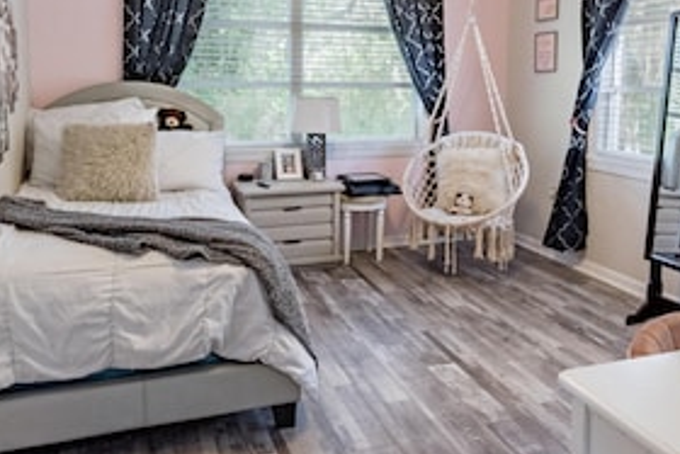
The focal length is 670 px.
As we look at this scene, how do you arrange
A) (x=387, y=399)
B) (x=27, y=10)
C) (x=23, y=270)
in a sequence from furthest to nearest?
(x=27, y=10)
(x=387, y=399)
(x=23, y=270)

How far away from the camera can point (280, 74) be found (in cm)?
456

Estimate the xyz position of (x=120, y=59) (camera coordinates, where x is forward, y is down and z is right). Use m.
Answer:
(4.18, -1.08, -1.38)

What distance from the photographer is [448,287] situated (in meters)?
4.03

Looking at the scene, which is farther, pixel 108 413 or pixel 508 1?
pixel 508 1

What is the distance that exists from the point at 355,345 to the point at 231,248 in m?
1.11

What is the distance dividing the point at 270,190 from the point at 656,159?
224 cm

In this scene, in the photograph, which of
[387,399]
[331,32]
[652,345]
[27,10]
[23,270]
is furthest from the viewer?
[331,32]

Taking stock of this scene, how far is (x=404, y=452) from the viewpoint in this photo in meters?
2.38

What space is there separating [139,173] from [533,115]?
283 centimetres

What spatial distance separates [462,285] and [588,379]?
307 cm

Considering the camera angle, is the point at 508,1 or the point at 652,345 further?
the point at 508,1

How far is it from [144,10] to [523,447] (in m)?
3.27

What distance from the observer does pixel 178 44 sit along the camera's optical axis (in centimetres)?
419

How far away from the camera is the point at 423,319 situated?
139 inches

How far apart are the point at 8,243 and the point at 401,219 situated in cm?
303

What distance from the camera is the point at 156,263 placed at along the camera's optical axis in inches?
88.4

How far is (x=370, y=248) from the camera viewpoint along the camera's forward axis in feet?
15.6

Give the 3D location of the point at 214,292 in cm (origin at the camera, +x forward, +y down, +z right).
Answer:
(228, 20, -41)

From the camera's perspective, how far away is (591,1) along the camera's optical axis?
3918mm

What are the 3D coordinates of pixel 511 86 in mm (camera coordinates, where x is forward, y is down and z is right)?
(4952, -1092, 1313)

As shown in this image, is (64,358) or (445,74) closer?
(64,358)

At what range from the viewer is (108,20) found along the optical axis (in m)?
4.11
